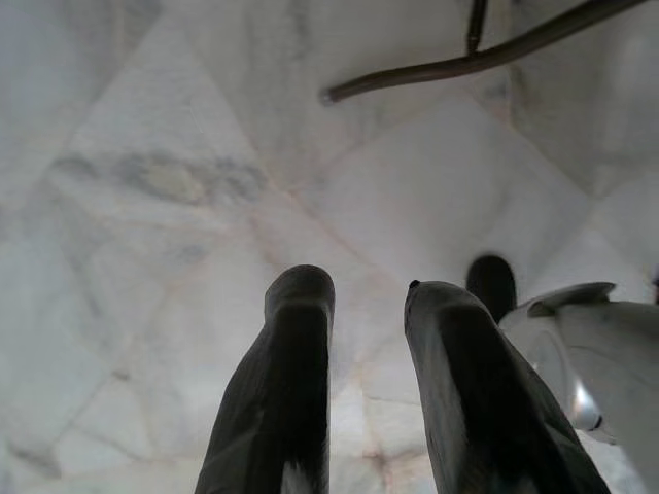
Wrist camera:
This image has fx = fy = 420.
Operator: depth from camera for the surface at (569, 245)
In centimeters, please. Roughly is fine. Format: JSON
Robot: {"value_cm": 62}
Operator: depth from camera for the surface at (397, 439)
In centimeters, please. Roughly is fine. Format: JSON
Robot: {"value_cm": 67}
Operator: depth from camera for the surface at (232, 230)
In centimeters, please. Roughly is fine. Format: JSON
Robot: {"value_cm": 69}
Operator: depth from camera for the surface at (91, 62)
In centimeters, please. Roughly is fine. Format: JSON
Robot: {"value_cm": 78}
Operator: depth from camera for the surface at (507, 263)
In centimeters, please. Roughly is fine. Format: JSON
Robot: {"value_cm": 64}
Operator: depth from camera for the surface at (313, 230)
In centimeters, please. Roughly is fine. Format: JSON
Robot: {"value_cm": 67}
